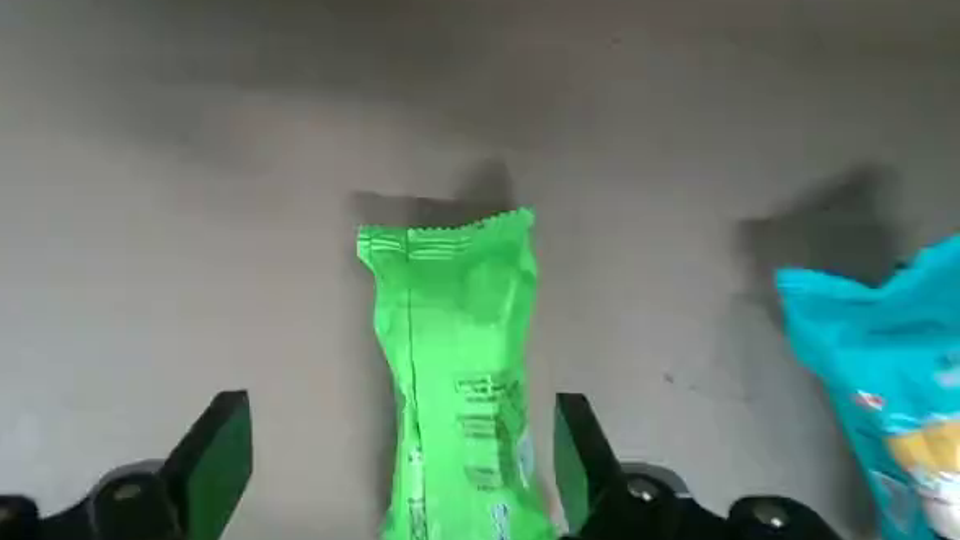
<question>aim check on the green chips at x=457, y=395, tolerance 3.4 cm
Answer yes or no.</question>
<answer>yes</answer>
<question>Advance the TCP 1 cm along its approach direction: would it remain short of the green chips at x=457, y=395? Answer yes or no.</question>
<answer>yes</answer>
